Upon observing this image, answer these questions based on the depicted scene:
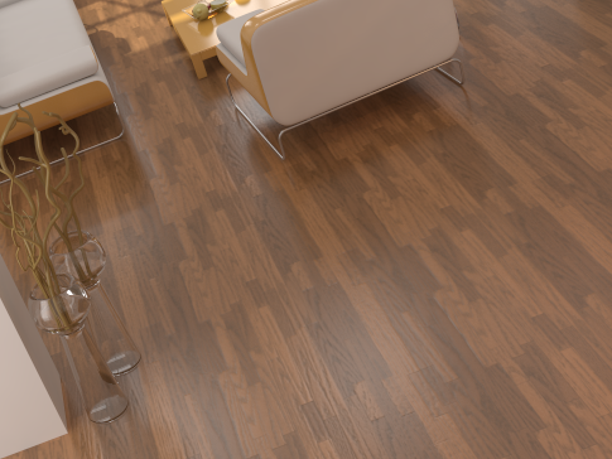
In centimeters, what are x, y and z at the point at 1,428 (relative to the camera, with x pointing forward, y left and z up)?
(370, 103, -67)

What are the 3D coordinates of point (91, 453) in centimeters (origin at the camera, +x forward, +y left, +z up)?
(366, 71, -75)

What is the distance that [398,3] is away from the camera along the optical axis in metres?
4.83

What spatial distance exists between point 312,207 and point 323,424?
1.32 metres

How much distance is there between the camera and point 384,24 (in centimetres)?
485

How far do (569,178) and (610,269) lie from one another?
612 mm

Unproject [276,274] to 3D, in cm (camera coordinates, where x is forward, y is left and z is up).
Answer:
(428, 11, -17)

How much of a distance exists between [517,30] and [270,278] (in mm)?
2036

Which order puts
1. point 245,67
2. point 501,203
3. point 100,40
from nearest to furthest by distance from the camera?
1. point 501,203
2. point 245,67
3. point 100,40

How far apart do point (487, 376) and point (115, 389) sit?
4.06ft

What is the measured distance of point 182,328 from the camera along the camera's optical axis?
413cm

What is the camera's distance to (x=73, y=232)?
3823 millimetres

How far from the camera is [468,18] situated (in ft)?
19.0

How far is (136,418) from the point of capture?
3.76 m

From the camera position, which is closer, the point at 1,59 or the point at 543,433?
the point at 543,433

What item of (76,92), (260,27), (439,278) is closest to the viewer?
(439,278)

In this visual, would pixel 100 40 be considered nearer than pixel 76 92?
No

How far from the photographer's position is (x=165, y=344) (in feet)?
13.4

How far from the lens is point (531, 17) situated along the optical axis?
5.59m

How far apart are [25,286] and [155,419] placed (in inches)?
48.8

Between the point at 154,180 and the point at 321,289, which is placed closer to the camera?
the point at 321,289

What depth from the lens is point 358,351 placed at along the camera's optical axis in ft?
12.3

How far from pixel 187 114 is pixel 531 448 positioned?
304 centimetres
